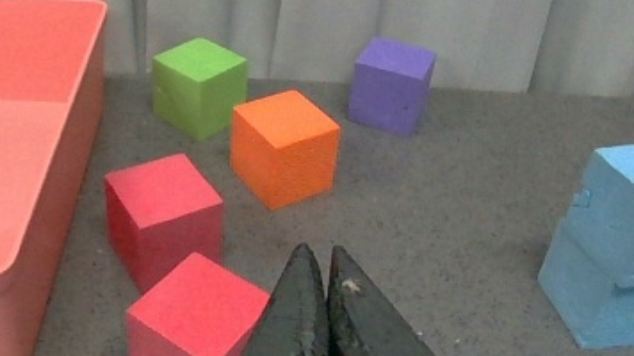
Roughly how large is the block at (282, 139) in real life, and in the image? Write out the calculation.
Real size ~ 8.4 cm
Edge pixels: (269, 97), (302, 198)
Size in the image = sqrt((302 - 269)**2 + (198 - 97)**2) = 106 px
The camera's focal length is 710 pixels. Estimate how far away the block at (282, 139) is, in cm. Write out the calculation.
Depth = focal length * real size / size in the image = 710 * 8.4 / 106 = 56.3 cm
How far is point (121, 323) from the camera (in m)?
0.45
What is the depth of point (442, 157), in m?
0.62
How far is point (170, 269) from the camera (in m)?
0.47
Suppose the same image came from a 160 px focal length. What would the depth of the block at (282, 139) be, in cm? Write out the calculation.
Depth = focal length * real size / size in the image = 160 * 8.4 / 106 = 12.7 cm
